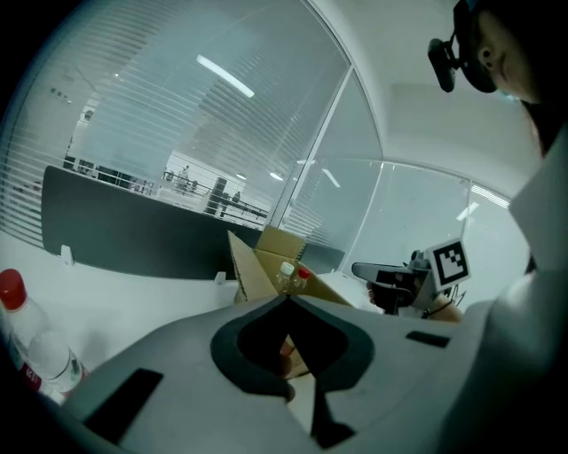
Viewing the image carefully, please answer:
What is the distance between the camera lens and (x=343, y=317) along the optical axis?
0.066 metres

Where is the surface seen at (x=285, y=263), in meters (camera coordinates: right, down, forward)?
(-0.004, 0.093, 0.336)

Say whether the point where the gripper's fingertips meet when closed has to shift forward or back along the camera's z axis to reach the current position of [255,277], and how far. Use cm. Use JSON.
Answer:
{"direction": "forward", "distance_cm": 10.5}

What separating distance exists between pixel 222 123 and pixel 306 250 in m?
0.754

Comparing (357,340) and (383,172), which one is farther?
(383,172)

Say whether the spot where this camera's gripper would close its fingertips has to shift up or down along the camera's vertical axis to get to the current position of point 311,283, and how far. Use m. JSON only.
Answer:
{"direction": "down", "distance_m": 0.132}

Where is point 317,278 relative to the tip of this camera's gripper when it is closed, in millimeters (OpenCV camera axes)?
(90, 113, 299)

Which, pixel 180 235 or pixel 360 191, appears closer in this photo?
pixel 180 235

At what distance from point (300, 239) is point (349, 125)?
0.928 meters

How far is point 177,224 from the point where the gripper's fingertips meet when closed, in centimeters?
39.8

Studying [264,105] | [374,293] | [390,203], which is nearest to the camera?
[374,293]

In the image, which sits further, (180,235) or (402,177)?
(402,177)

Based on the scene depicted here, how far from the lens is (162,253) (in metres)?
0.315

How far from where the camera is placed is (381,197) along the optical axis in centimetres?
145.5

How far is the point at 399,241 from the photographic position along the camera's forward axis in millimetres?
1230

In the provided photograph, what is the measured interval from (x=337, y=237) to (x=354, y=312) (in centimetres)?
117.2

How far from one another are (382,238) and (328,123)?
133.9 cm

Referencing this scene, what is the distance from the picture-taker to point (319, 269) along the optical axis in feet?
3.476

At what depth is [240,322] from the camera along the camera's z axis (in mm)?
61

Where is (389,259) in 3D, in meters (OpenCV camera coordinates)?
(1.145, 0.358, 1.264)

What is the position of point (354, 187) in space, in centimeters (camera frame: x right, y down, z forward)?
(60.6, -35.9, 109.7)

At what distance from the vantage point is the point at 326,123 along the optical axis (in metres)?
0.604

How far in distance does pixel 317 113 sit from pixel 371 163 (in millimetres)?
1008

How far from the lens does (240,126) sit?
1.304 ft

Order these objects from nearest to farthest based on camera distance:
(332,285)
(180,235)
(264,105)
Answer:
(180,235), (264,105), (332,285)

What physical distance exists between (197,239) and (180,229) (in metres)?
0.064

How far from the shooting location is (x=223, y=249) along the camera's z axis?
1.486 feet
